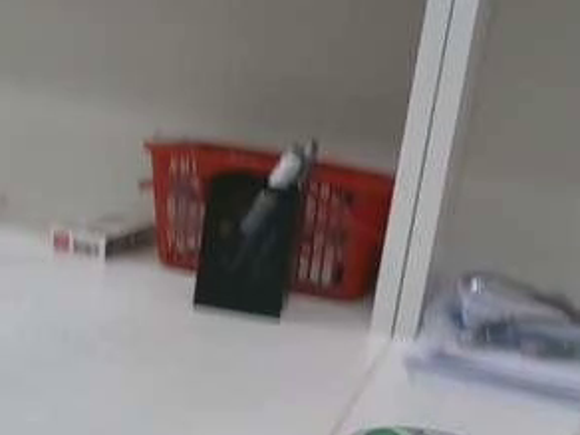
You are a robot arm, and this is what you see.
the spot at pixel x=138, y=167 to the spot at pixel x=243, y=398 depth separation = 0.48 m
which farther the white table near x=140, y=400 or the spot at pixel x=245, y=32 = The spot at pixel x=245, y=32
farther from viewpoint the spot at pixel x=14, y=68 vs the spot at pixel x=384, y=269 = The spot at pixel x=14, y=68
the spot at pixel x=6, y=199 camera range = 0.97 m
direct distance the white table near x=140, y=400–the spot at pixel x=245, y=32 = 0.55 m
the spot at pixel x=334, y=354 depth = 0.56 m
spatial distance the spot at pixel x=138, y=167 to the spot at pixel x=334, y=354 = 0.45 m
